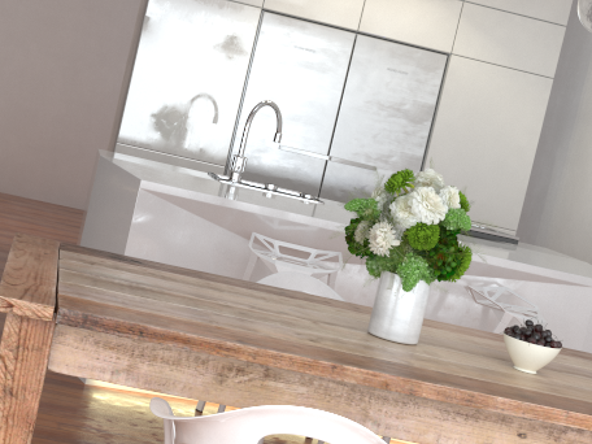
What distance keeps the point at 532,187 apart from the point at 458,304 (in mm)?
2737

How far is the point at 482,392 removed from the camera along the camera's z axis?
255 centimetres

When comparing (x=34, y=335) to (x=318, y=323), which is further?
(x=318, y=323)

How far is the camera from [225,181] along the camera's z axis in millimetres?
5085

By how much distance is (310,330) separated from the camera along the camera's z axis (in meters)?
2.81

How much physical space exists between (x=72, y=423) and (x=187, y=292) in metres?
1.39

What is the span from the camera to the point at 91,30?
1074cm

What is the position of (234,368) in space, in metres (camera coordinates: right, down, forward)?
(-0.13, 0.31, 2.48)

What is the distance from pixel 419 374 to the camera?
2.58m

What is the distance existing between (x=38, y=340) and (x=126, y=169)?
7.80ft

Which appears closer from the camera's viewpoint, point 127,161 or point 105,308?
point 105,308

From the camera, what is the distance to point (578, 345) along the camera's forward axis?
4950 mm

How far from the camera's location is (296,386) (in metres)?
2.51

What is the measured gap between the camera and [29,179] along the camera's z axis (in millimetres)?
10800

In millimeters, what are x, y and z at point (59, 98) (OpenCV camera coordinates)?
(-2248, -1176, 10760)

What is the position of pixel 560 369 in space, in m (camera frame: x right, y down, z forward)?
(0.70, 0.39, 3.15)

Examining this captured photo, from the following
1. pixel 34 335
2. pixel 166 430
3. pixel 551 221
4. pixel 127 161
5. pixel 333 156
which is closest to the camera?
pixel 34 335

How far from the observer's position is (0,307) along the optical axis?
7.61ft

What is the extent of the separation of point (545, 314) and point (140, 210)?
175cm

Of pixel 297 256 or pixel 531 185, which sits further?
pixel 531 185

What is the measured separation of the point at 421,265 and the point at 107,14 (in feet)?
27.6

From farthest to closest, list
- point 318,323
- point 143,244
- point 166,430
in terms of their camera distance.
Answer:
point 143,244
point 318,323
point 166,430

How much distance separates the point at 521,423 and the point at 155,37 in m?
4.20
